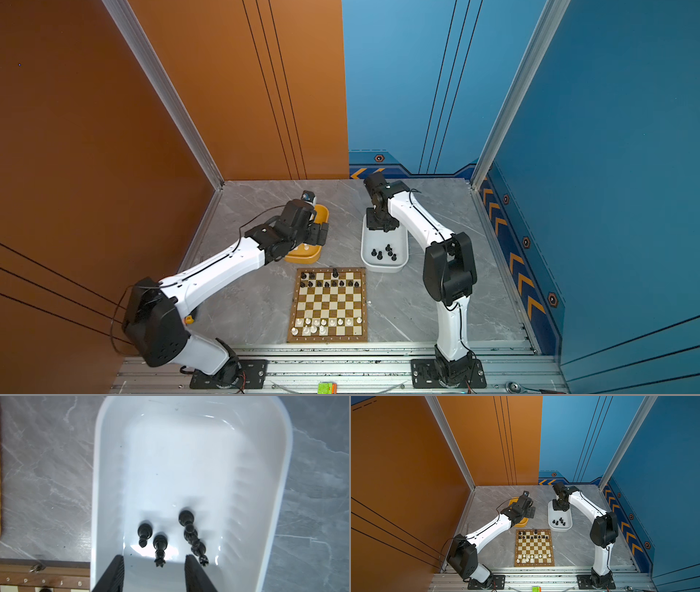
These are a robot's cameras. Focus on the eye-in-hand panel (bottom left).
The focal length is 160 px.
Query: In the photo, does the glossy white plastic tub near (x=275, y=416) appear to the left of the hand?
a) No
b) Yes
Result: a)
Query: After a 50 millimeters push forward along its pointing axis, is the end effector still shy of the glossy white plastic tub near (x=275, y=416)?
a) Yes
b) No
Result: a)
